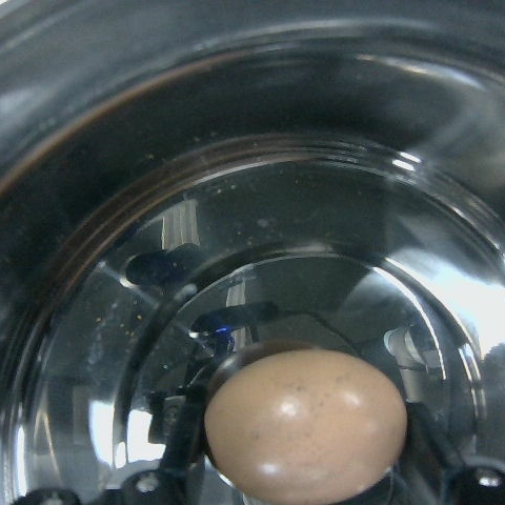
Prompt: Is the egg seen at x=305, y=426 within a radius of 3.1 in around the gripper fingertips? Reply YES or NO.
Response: YES

